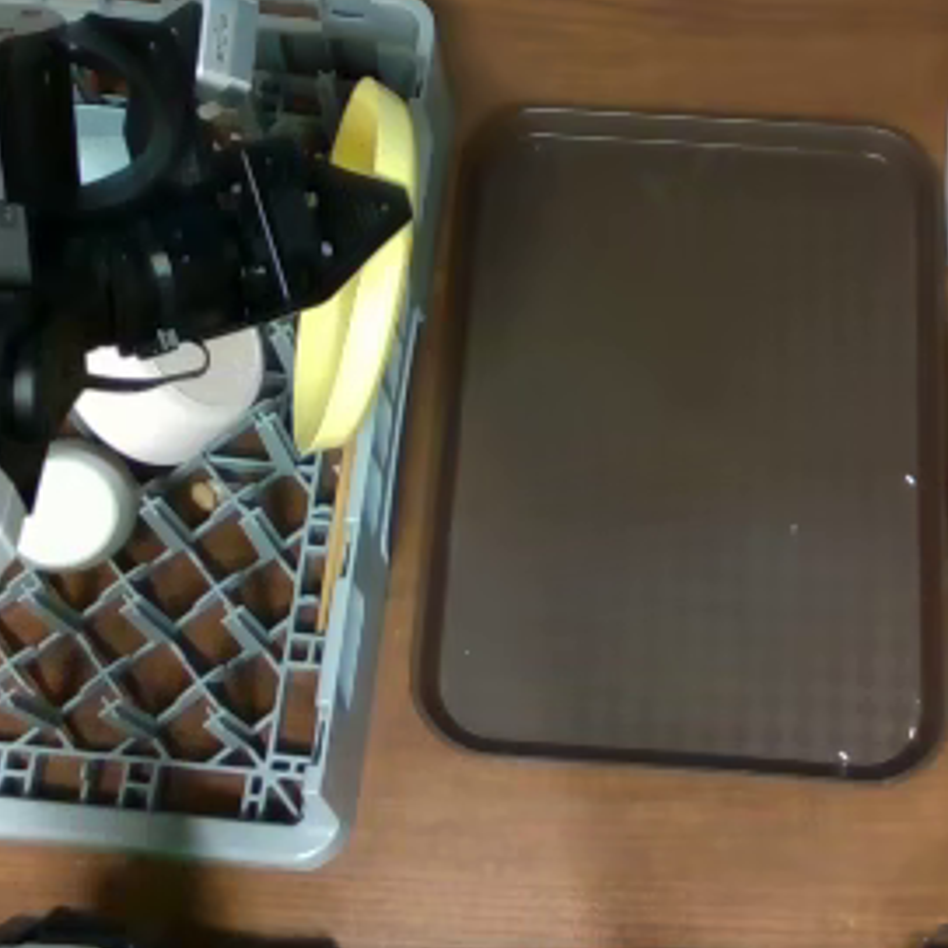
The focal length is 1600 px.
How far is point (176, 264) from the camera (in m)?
0.595
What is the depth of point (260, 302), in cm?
60.8
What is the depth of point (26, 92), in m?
0.532
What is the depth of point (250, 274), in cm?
60.8
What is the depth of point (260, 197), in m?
0.592
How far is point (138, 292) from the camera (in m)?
0.588
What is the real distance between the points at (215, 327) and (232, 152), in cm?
8.1
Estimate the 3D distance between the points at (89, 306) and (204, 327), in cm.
7.8
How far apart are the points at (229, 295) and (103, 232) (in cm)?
5.7
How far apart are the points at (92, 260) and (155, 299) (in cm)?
2.9
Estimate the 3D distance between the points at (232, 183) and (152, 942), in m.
0.352
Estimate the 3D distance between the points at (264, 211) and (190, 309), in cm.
5.0
